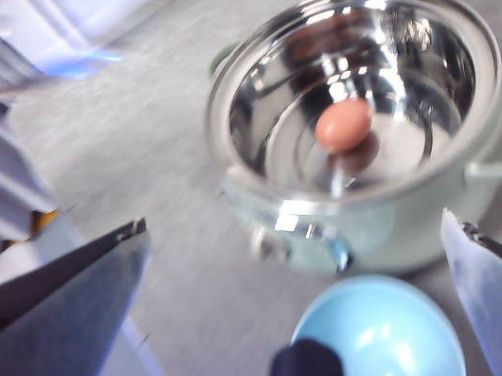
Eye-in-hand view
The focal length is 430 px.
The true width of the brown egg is 5.4 centimeters.
